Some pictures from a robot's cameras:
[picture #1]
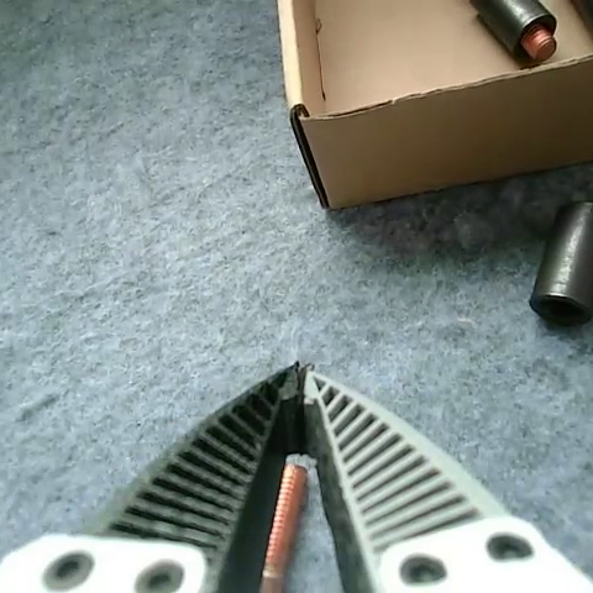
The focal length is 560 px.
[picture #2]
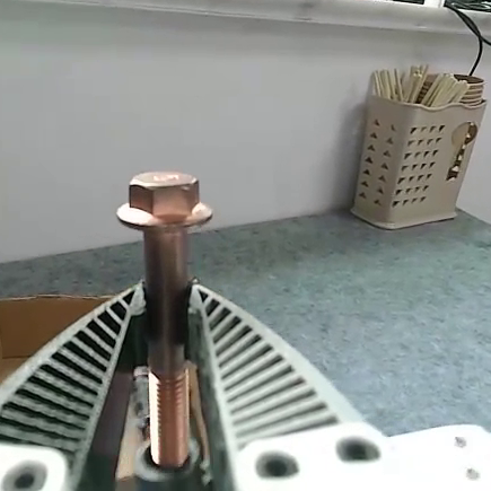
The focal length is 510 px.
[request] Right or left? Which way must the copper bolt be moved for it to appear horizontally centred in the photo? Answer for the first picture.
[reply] Left.
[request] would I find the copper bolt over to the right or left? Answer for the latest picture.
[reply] Left.
